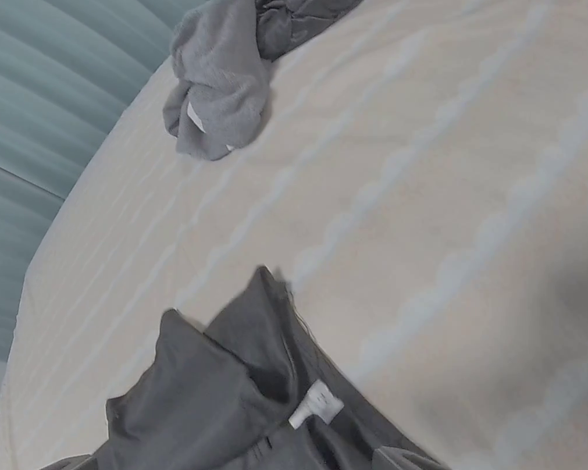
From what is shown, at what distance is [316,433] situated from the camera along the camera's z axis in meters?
0.13

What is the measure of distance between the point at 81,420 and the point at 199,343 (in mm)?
254

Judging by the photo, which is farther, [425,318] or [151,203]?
[151,203]

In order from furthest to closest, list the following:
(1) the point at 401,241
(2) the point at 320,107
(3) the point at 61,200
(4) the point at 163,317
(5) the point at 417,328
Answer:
(3) the point at 61,200, (2) the point at 320,107, (4) the point at 163,317, (1) the point at 401,241, (5) the point at 417,328

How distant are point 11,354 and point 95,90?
1174 millimetres

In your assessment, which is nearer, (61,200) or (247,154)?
(247,154)

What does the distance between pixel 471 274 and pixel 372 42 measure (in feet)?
0.83

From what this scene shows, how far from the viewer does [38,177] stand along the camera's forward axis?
1191 millimetres

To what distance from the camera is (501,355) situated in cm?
12.0

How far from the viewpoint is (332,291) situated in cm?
18.6

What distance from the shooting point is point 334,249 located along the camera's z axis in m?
0.20

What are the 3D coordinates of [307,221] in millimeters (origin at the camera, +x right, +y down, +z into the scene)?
(10, -9, 224)

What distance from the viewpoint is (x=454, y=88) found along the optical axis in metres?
0.21

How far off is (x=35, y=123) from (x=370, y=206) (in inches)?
62.16

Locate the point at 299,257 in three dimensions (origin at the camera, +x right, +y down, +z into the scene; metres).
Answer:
(0.004, 0.016, 0.212)

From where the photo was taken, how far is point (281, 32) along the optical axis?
0.36 metres

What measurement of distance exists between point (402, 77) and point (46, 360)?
2.290 feet

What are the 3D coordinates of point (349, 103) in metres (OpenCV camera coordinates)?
(0.049, -0.113, 0.263)

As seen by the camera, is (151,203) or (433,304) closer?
(433,304)

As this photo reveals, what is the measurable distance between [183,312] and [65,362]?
1.048 ft

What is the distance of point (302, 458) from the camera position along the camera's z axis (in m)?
0.12

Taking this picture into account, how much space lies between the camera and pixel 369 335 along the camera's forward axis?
15.9 centimetres

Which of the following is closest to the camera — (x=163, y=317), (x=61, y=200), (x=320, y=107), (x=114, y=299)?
(x=163, y=317)
